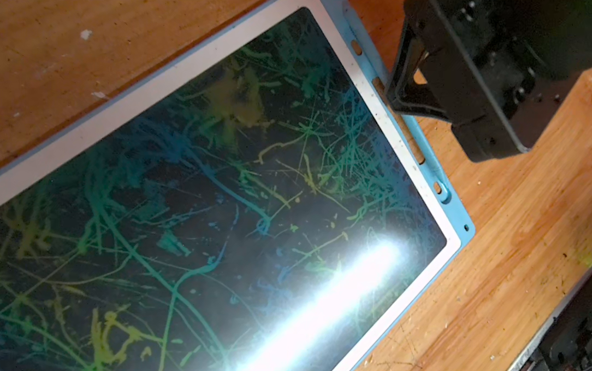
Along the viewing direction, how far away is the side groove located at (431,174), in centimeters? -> Roughly 24 cm.
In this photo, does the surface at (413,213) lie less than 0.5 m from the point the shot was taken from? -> Yes.
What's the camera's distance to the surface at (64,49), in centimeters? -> Roughly 19 cm.
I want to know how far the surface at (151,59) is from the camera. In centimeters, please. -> Roughly 20 cm.
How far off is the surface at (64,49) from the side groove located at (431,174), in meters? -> Roughly 0.21 m.
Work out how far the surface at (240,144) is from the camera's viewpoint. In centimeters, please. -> Roughly 20 cm.
